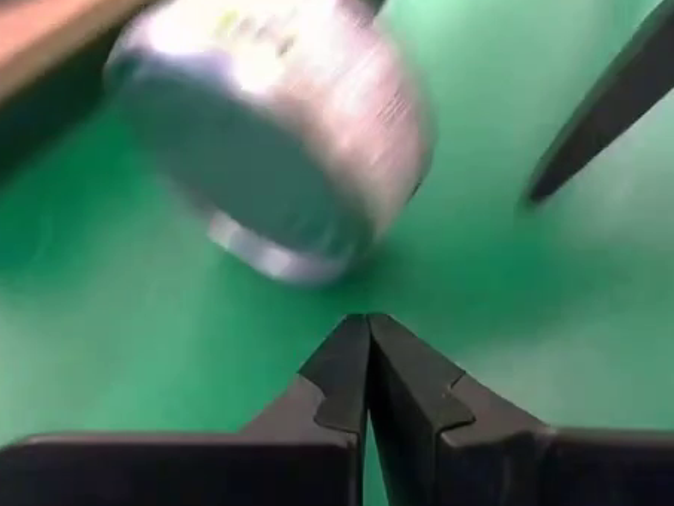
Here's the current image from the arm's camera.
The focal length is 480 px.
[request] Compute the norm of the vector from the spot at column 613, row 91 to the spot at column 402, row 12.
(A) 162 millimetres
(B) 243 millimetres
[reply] A
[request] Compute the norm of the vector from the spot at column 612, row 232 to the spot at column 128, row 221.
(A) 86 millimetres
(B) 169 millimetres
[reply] B
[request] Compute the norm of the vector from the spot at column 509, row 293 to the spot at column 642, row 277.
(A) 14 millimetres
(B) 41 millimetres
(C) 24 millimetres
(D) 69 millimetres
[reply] B
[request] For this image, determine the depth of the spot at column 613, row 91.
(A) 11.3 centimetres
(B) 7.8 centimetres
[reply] A
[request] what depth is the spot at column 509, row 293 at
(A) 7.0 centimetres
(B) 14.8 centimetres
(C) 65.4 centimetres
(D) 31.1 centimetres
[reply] B
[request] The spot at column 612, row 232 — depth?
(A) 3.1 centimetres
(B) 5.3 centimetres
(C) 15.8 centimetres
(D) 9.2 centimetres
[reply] C
